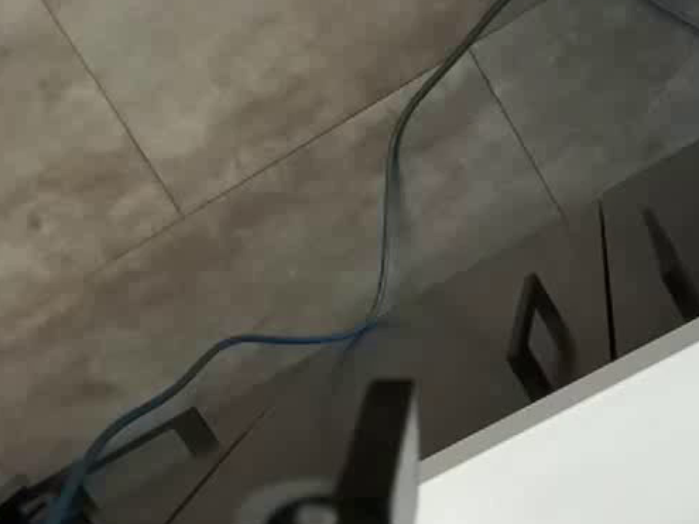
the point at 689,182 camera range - 1.034 m
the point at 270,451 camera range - 1.010 m
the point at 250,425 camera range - 1.238 m
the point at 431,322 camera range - 1.144 m
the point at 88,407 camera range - 1.643 m
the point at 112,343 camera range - 1.607 m
